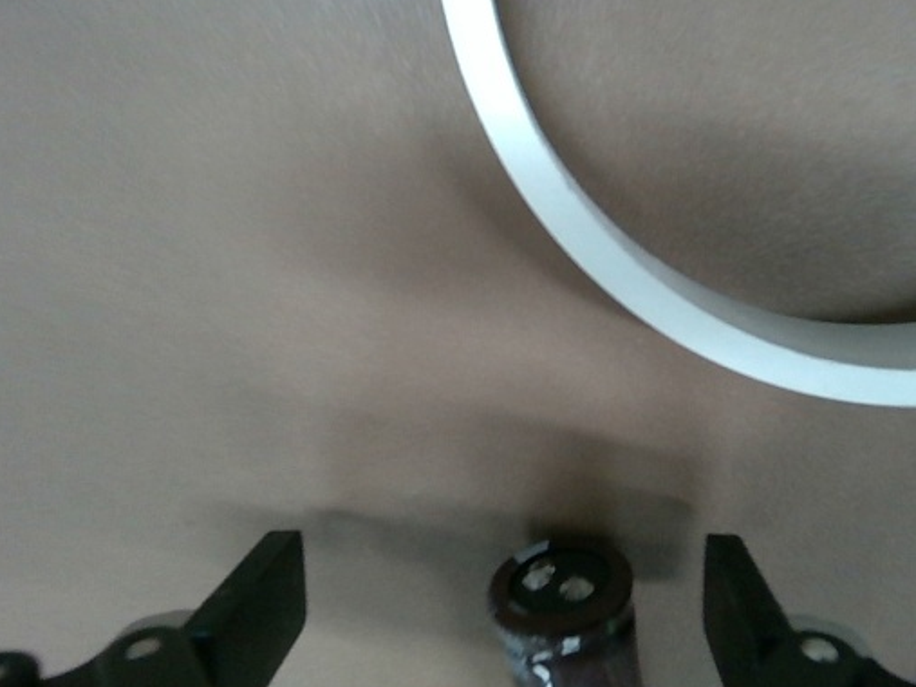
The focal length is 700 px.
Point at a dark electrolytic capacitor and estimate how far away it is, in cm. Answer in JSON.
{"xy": [560, 595], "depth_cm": 14.0}
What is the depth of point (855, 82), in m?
0.127
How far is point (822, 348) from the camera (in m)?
0.128
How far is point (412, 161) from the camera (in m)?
0.133
